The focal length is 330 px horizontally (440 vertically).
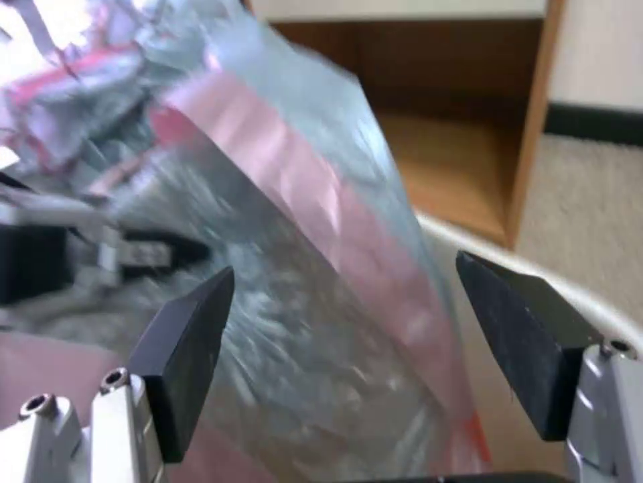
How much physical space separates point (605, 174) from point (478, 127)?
22.3cm

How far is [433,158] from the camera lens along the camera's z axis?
0.566m

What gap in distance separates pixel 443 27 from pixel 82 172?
828 millimetres

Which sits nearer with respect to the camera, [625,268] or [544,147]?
[625,268]

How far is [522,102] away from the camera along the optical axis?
0.605m

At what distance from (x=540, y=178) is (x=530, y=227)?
10.7cm

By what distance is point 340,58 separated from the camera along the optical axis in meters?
0.714

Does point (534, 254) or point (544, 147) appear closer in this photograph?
point (534, 254)

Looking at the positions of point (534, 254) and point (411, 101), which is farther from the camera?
point (411, 101)

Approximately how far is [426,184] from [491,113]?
19.9 cm

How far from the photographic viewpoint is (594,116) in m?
0.613

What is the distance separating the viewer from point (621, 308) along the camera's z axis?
0.428 metres

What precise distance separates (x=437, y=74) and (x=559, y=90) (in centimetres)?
23.0

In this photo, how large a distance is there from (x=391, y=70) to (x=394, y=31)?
65mm

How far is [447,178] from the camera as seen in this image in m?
0.530

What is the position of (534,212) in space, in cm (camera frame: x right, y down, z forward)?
(36.0, -3.7, 54.7)

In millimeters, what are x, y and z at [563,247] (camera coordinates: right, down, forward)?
(373, 7, 496)

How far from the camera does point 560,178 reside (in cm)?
57.8

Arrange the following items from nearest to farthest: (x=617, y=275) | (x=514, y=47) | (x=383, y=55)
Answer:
(x=617, y=275), (x=514, y=47), (x=383, y=55)

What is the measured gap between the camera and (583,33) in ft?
1.839

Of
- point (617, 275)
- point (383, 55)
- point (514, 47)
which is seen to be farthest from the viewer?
point (383, 55)

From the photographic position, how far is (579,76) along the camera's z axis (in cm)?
59.5

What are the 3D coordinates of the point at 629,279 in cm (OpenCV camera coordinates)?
(42.9, 4.0, 44.8)
